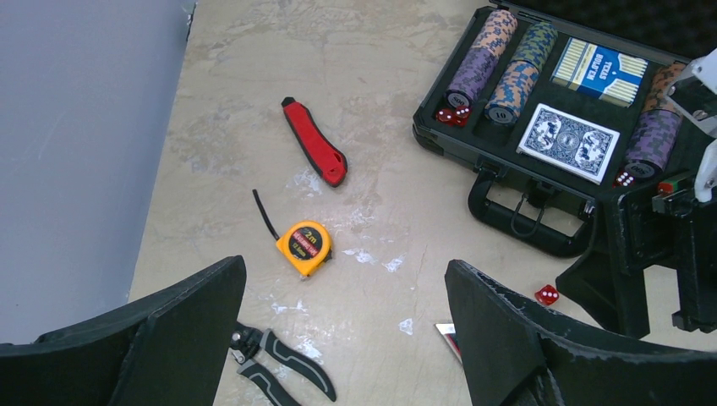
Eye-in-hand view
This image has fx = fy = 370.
Query: Tell me how far it is between the blue card box at (601, 62) and the yellow tape measure at (305, 247). No need to be exact. Say it as you would aloud.
Result: forty-one centimetres
Query: Find the distance between the surface at (549, 137) and the camera. No need to be exact. Say it as you would aloud.
Result: forty centimetres
Query: I need to know if the yellow tape measure at (305, 247) is closer than 100 centimetres to the camera.
Result: yes
Query: Distance from camera: which is greater, the surface at (677, 86) or the surface at (329, 375)?
Result: the surface at (329, 375)
Query: depth from camera for the blue card box at (601, 62)
No need to be exact. Say it as you would aloud.
Result: forty-three centimetres
Query: Checking: how far is the surface at (311, 194) from the surface at (329, 375)? No need to be exact. Say it as you would aloud.
Result: twenty-one centimetres
Query: Say whether the surface at (442, 106) is located less than 31 centimetres from the camera that shot this.
Result: no
